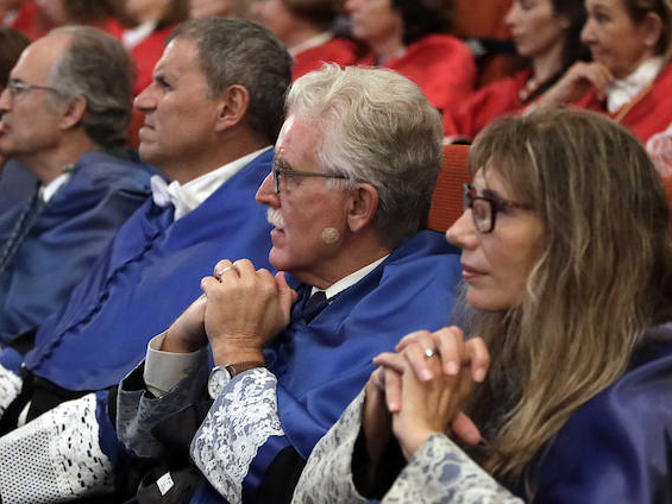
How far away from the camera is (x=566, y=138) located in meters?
1.49

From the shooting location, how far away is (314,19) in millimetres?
4254

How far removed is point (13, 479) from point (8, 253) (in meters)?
0.81

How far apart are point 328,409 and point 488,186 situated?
15.7 inches

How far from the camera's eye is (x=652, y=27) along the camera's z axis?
3.16 m

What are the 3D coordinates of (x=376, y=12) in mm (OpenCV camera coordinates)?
(125, -745, 3996)

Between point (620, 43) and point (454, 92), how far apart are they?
70 centimetres

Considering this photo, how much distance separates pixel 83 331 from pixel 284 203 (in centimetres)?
64

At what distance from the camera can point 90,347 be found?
2.32 meters

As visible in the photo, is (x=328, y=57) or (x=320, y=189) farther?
(x=328, y=57)

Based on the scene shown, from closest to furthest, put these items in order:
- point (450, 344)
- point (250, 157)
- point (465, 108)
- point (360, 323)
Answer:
point (450, 344) < point (360, 323) < point (250, 157) < point (465, 108)

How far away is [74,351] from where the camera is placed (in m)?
2.34

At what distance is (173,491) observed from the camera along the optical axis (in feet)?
6.08

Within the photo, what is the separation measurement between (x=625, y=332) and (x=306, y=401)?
0.48 m

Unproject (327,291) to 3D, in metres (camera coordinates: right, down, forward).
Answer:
(-0.01, 0.06, 1.94)

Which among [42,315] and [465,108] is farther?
[465,108]

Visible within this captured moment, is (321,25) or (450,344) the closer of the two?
(450,344)

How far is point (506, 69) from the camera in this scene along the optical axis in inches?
153

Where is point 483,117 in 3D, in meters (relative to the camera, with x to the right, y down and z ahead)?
(0.42, -0.38, 3.68)

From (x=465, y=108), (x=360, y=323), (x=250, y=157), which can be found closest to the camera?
(x=360, y=323)

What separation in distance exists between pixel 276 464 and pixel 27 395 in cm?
88

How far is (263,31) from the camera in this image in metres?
2.45

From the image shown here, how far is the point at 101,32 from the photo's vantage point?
115 inches
